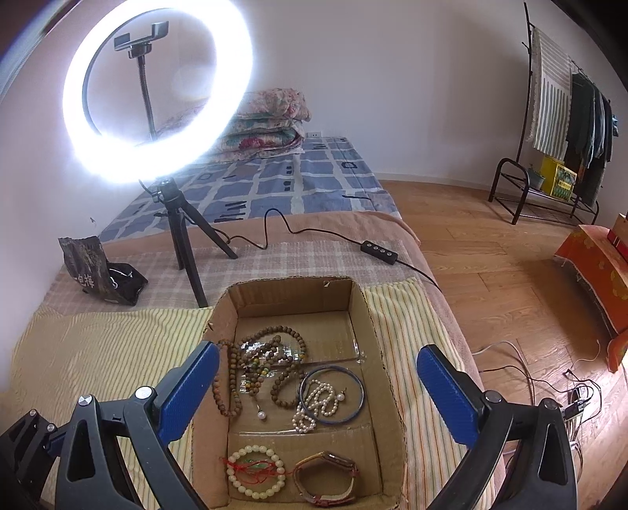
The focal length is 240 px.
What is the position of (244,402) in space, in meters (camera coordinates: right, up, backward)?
(-0.080, -0.145, -0.236)

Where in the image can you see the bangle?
(333, 394)

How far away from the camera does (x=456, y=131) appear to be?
1.272m

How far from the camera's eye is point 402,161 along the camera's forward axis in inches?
58.01

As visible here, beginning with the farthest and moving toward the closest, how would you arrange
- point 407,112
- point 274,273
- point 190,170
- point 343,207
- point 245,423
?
1. point 407,112
2. point 190,170
3. point 343,207
4. point 274,273
5. point 245,423

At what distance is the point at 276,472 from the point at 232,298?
0.701ft

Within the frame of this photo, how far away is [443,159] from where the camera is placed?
1.435 m

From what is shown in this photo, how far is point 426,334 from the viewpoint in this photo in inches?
11.44

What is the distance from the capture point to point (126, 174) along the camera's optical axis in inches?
8.94

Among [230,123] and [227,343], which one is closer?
[227,343]

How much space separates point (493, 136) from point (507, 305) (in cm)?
140.1

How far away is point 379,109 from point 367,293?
55.83 inches

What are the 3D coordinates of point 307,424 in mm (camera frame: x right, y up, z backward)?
(-8, -157, -215)

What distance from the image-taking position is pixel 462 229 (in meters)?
1.093

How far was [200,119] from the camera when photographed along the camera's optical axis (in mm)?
210

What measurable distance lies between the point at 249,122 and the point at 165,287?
82.8 centimetres

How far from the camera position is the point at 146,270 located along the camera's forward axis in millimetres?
416

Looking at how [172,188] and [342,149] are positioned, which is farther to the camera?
[342,149]
